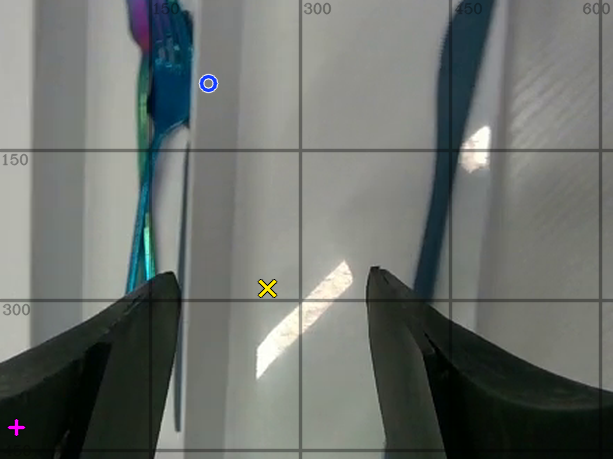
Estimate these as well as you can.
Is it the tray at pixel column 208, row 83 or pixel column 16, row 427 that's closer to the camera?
pixel column 16, row 427

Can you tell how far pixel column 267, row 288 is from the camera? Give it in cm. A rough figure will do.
22

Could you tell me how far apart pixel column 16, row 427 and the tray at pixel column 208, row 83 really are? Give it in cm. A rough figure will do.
16

